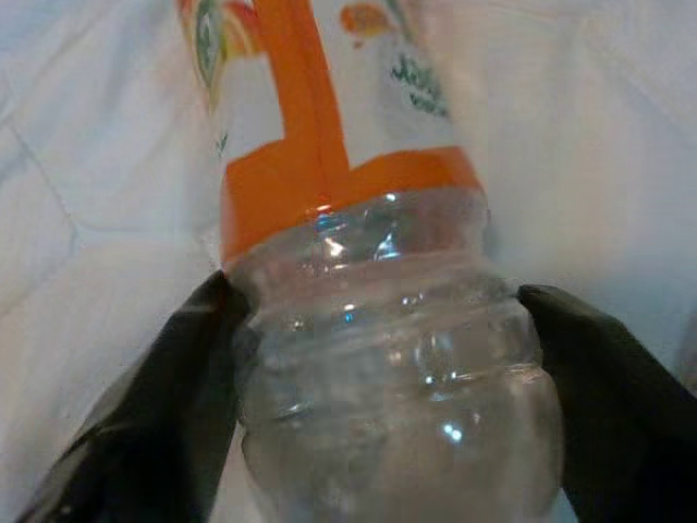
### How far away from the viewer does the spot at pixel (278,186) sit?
8 centimeters

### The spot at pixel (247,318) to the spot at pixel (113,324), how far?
5 centimeters

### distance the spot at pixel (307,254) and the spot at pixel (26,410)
9 centimeters

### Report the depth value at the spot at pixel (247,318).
8 centimeters

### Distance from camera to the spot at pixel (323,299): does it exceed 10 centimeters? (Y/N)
N

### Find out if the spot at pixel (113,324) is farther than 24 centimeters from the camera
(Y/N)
N

